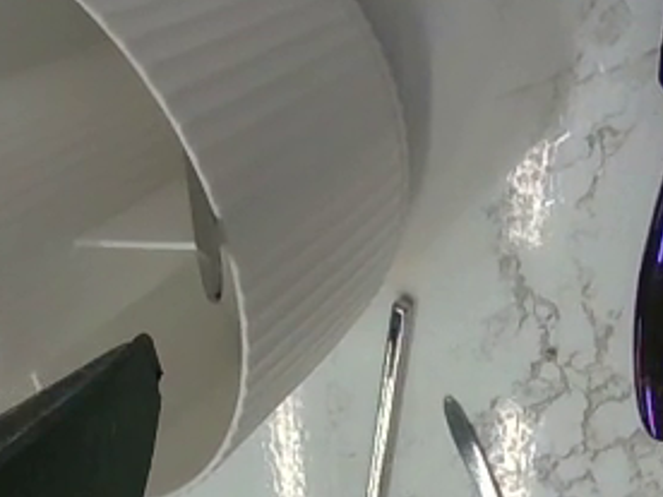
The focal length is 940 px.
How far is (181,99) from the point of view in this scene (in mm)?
171

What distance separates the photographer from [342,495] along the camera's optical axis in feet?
1.128

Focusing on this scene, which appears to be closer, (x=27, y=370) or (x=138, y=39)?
(x=138, y=39)

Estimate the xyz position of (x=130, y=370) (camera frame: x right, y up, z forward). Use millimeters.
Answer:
(-29, -18, 141)

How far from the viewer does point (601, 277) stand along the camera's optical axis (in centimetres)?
24.8

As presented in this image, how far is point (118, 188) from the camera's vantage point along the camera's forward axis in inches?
8.25

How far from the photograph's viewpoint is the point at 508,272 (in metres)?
0.263

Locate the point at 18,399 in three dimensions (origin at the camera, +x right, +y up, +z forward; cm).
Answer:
(-6.7, -3.2, 20.9)

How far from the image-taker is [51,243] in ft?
0.647

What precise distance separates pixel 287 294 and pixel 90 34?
0.081 metres

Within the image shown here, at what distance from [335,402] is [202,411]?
10.2cm

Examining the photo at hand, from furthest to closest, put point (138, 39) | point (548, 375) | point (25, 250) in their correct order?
1. point (548, 375)
2. point (25, 250)
3. point (138, 39)

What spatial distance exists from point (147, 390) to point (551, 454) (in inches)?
6.72

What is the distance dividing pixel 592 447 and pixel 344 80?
0.453 ft

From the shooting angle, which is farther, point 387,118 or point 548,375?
point 548,375

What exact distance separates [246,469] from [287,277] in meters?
0.190

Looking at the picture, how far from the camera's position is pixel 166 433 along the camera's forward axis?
0.757 feet

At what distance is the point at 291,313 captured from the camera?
0.204m

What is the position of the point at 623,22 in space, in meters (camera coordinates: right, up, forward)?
(0.069, 0.053, 0.215)

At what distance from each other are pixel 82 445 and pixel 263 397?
87 millimetres

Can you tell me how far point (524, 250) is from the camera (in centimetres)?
25.7

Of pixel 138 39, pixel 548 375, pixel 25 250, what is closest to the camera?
pixel 138 39
